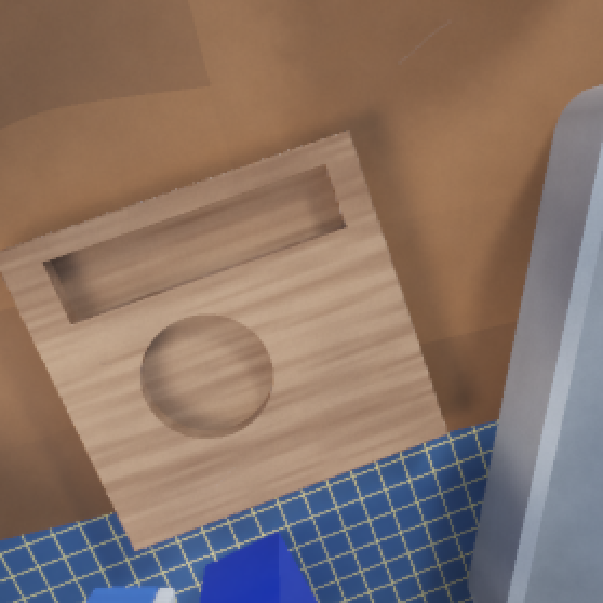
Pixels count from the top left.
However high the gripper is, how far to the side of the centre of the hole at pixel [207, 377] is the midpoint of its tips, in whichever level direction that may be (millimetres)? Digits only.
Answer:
39
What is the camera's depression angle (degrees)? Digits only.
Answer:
77
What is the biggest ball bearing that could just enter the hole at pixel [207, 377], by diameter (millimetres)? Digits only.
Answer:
36
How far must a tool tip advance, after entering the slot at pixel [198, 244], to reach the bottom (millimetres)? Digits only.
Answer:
6
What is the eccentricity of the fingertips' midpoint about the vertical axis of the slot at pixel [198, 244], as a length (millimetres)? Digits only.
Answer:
64
